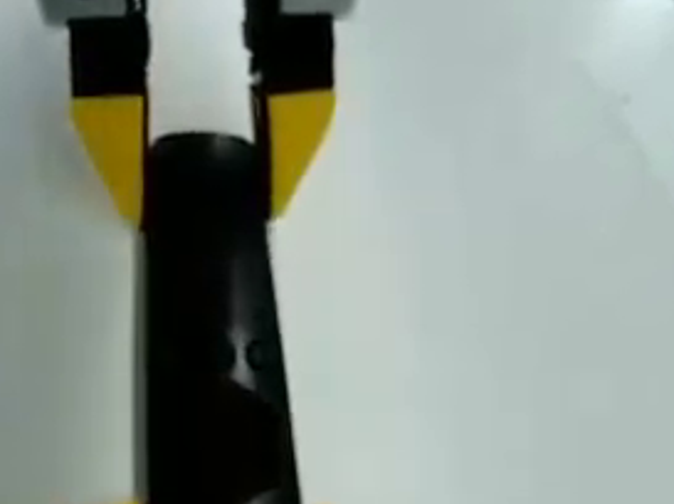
Check the photo: how much farther is point [196, 13] than point [285, 231]? Answer in a sentence.
From the camera, point [196, 13] is more distant than point [285, 231] by 6.8 centimetres.
Check the photo: how much farther is point [499, 95] than point [33, 181]? Answer in a sentence.
From the camera, point [499, 95] is more distant than point [33, 181] by 11.9 centimetres.
Check the photo: how much farther is point [164, 25] than point [411, 228]? Answer in a sentence.
From the camera, point [164, 25] is more distant than point [411, 228] by 3.5 centimetres.
Where along the depth axis is point [28, 50], counting from the camera? Tell me briefly.
The camera depth at point [28, 50] is 20.3 centimetres.
Tell me how far it is between point [164, 25] and point [196, 13]. Tell me briefly.
As the crow flies, point [164, 25] to point [196, 13] is 2.3 centimetres.
